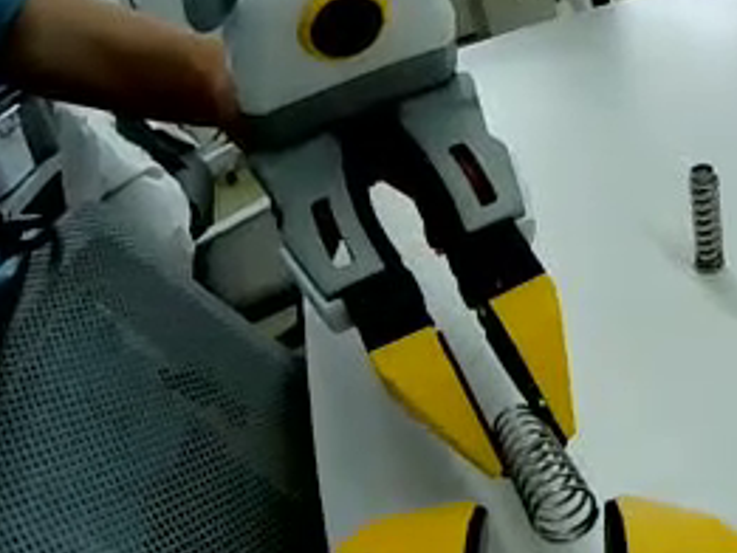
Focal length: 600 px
In the real scene, the point at (376,94) and the point at (715,7) are separated by 26.7 in, point to point.
The distance of the point at (458,176) from the point at (272,280) is about 35.5 in.
The point at (272,280) sits 42.0 in from the camera.
Of the point at (374,455) and the point at (458,176), the more remote from the camera is the point at (374,455).
Seen from the camera, the point at (715,7) lies at a depth of 24.5 in.
The distance between the lens and the point at (464,119) is 7.8 in.
